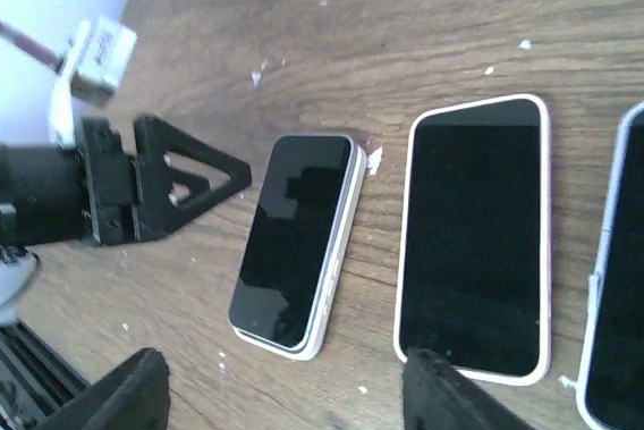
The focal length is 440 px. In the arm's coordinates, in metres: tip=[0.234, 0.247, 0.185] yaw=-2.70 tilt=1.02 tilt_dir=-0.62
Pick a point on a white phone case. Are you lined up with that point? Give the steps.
White phone case: at (544, 319)
Going straight down, the gripper lands at: (503, 391)
Offset right in the image ≈ 0.026 m
Offset up in the image ≈ 0.031 m
Image right, in the arm's axes = (cos(yaw), sin(yaw)) = (cos(-2.70), sin(-2.70)) = (-0.904, -0.427)
Image up, in the arm's axes = (-sin(yaw), cos(yaw)) = (0.427, -0.904)
Move = offset right · image right + offset up · image up = 0.026 · (-0.904, -0.427) + 0.031 · (0.427, -0.904) = (-0.010, -0.039) m
Goal = tip + move = (0.234, 0.247) + (-0.010, -0.039) = (0.224, 0.208) m
Distance to move = √((-0.010)² + (-0.039)²) = 0.040 m
Lined up (within 0.02 m)? 0.040 ≥ 0.02, so no
